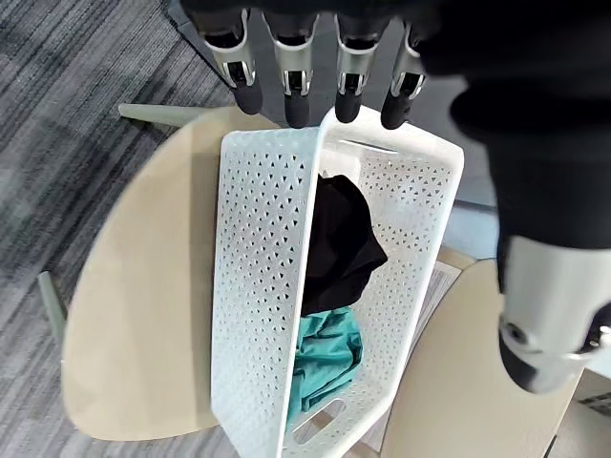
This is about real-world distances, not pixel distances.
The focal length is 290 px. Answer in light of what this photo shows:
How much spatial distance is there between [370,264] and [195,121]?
0.228 metres

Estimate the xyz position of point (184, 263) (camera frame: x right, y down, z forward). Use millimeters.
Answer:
(-133, 28, 297)

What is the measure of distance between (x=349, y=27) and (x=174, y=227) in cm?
24.9

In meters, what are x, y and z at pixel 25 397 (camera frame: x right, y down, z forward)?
(-0.601, 0.336, 0.592)

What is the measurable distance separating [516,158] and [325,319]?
348mm

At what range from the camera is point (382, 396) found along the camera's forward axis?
1.415 ft

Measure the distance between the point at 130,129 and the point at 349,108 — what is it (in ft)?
2.166

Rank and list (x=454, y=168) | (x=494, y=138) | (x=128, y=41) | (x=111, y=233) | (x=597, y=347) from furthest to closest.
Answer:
(x=128, y=41), (x=454, y=168), (x=111, y=233), (x=597, y=347), (x=494, y=138)

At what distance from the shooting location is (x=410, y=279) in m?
0.408

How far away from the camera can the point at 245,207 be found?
0.247 meters

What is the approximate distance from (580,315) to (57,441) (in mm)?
981

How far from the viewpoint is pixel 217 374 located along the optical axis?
1.044ft

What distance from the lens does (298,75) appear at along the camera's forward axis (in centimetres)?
12.6

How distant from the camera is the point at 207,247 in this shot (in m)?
0.307

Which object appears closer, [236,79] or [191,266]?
[236,79]

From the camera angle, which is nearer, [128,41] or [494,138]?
[494,138]

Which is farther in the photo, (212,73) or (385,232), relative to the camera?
(212,73)

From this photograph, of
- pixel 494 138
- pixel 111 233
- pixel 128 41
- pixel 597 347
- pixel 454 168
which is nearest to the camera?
pixel 494 138

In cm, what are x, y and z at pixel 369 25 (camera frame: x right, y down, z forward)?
(1.4, -5.4, 7.4)

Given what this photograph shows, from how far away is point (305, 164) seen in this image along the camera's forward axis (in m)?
0.201

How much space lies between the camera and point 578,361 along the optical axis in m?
0.103

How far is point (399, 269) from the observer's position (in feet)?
1.369

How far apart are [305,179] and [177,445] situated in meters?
1.020
